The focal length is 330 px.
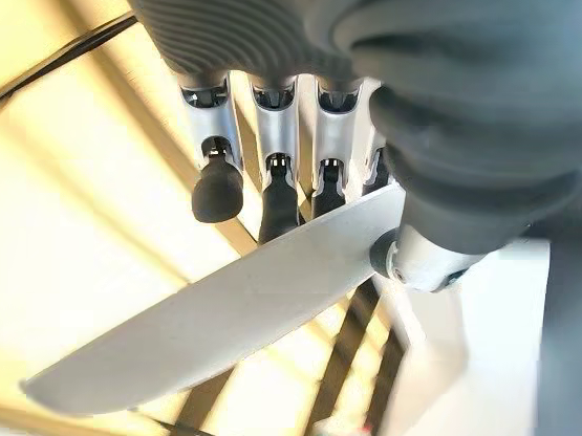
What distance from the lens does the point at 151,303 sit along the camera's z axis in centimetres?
55.2

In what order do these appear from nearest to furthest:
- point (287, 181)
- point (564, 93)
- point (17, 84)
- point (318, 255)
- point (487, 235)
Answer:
point (564, 93) → point (487, 235) → point (318, 255) → point (287, 181) → point (17, 84)

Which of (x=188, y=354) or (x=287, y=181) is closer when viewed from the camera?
(x=188, y=354)

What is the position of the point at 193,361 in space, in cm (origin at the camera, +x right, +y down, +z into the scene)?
(-3.3, 4.9, 11.1)

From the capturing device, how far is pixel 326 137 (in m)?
0.16

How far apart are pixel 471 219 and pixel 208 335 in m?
0.09

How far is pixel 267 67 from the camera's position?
101 mm

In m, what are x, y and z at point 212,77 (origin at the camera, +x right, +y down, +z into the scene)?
(-0.026, -0.046, 0.109)

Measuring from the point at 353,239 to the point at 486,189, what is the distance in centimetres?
5.4

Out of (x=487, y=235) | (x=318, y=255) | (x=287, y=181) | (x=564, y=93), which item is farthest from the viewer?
(x=287, y=181)

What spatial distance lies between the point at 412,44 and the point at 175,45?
0.214ft

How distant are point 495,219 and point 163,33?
9.5 cm

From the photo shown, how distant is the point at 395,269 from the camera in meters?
0.12

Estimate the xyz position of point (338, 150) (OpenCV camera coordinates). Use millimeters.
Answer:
(24, -35, 170)

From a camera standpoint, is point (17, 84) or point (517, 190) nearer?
point (517, 190)

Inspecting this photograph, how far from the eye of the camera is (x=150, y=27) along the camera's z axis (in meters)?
0.09

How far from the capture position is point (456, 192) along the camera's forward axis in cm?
7.5

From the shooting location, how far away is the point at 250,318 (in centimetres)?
11.0

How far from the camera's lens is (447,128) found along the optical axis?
64mm

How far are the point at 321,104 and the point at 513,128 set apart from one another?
0.10m

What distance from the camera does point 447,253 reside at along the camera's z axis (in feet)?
0.30

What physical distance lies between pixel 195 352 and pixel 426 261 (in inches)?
3.15

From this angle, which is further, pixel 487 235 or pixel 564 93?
pixel 487 235
